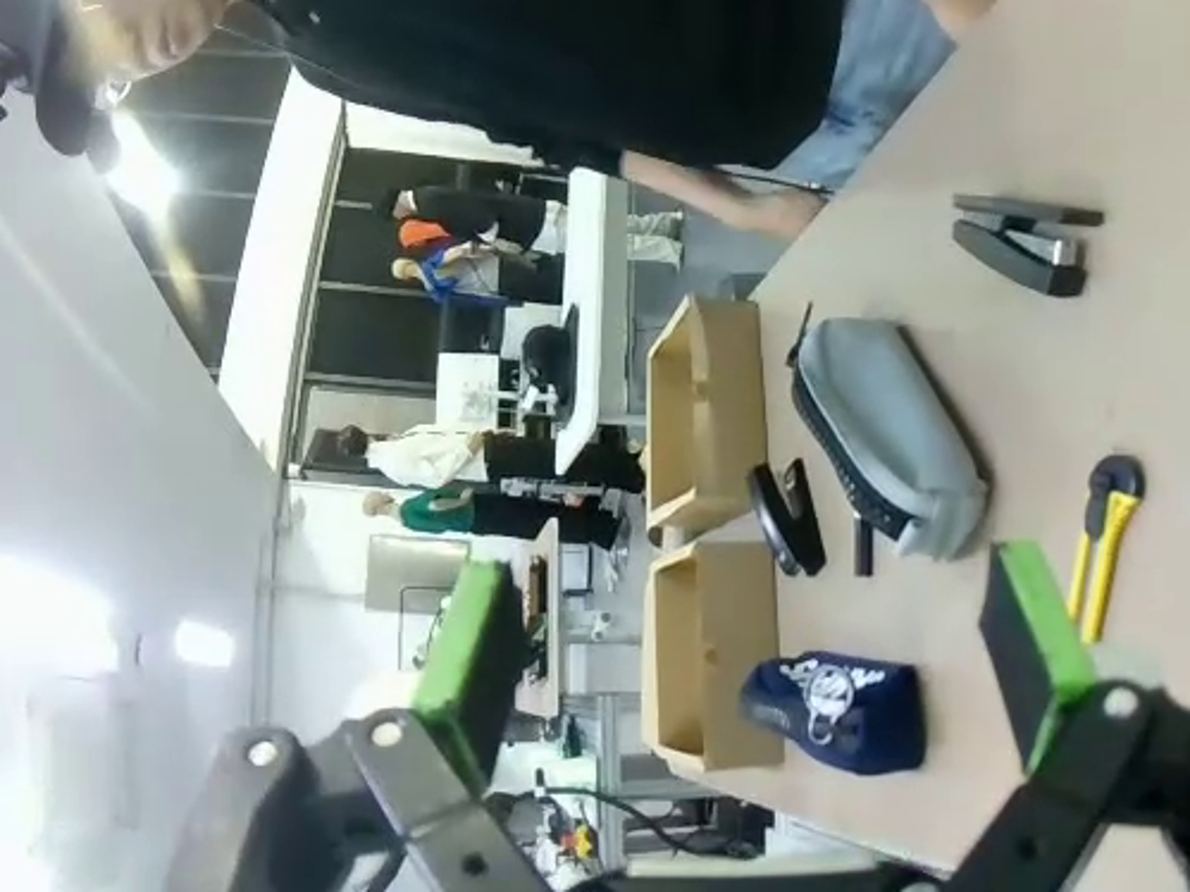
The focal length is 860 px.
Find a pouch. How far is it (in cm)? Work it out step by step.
Pixel: (888, 437)
Edges: (832, 464), (946, 398)
Size in pixels = sqrt((946 - 832)**2 + (464 - 398)**2) = 132 px
Physical size ~ 9.6 cm
Depth = focal length * physical size / size in pixels = 860 * 9.6 / 132 = 62.5 cm
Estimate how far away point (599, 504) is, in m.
4.94
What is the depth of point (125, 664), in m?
2.83
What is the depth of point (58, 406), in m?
2.37
